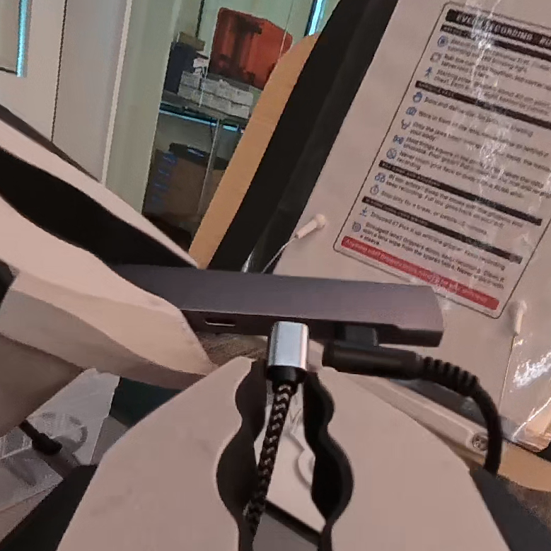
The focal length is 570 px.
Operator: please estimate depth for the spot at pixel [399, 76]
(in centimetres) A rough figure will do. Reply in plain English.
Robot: In this image, the depth of the spot at pixel [399, 76] is roughly 44cm.
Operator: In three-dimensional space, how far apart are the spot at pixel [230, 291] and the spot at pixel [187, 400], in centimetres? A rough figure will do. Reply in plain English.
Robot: The Euclidean distance from the spot at pixel [230, 291] to the spot at pixel [187, 400] measures 5cm.
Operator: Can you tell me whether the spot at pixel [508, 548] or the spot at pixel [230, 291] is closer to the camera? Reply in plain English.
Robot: Looking at the spot at pixel [508, 548] and the spot at pixel [230, 291], the camera sits closer to the spot at pixel [508, 548].
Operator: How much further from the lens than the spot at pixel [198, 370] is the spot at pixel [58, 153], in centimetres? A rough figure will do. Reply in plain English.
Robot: The front-to-back separation from the spot at pixel [198, 370] back to the spot at pixel [58, 153] is 4cm.
